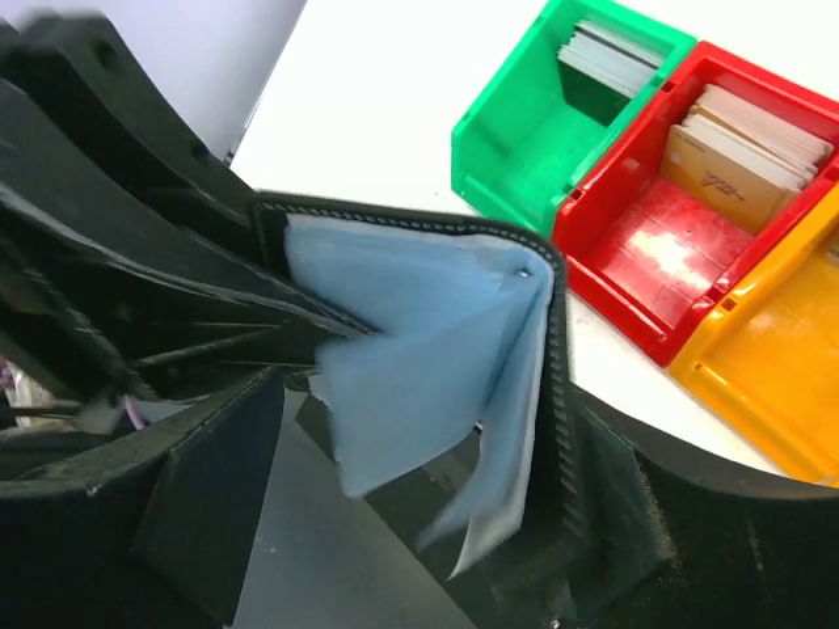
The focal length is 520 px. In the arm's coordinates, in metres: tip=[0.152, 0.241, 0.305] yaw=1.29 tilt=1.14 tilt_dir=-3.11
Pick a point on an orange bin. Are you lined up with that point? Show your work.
Orange bin: at (758, 359)
Where the gripper would land if lowered vertically: (427, 379)
Error right in the image ~ 0.087 m
Error up in the image ~ 0.023 m
Image right, in the arm's axes = (cos(yaw), sin(yaw)) = (cos(1.29), sin(1.29)) = (0.277, 0.961)
Image up, in the arm's axes = (-sin(yaw), cos(yaw)) = (-0.961, 0.277)
Move = error right * image right + error up * image up = 0.087 * (0.277, 0.961) + 0.023 * (-0.961, 0.277) = (0.002, 0.090) m
Target = tip + move = (0.152, 0.241) + (0.002, 0.090) = (0.154, 0.331) m
Distance to move = sqrt(0.002**2 + 0.090**2) = 0.090 m
Lined up (within 0.02 m)? 0.090 >= 0.02, so no
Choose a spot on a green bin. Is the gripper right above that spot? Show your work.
Green bin: at (534, 131)
Where the gripper would land if lowered vertically: (427, 379)
Error right in the image ~ -0.065 m (measured parallel to the ground, though from here the point appears right of the landing spot)
Error up in the image ~ 0.237 m
Image right, in the arm's axes = (cos(yaw), sin(yaw)) = (cos(1.29), sin(1.29)) = (0.277, 0.961)
Image up, in the arm's axes = (-sin(yaw), cos(yaw)) = (-0.961, 0.277)
Move = error right * image right + error up * image up = -0.065 * (0.277, 0.961) + 0.237 * (-0.961, 0.277) = (-0.246, 0.003) m
Target = tip + move = (0.152, 0.241) + (-0.246, 0.003) = (-0.094, 0.244) m
Distance to move = sqrt((-0.246)**2 + 0.003**2) = 0.246 m
Lined up (within 0.02 m)? 0.246 >= 0.02, so no
